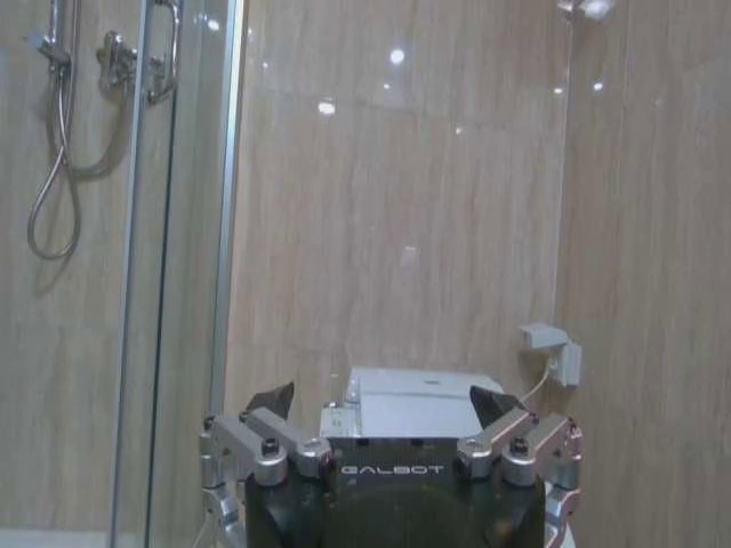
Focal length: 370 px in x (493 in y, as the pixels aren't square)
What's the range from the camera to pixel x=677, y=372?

Roughly 77.0 cm.

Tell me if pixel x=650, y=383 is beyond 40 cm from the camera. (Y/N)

Y

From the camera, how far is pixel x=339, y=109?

Roughly 111.1 cm.

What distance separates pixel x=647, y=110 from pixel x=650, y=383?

Roughly 48.8 cm in a straight line.

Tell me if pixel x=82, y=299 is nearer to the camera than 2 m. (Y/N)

Y

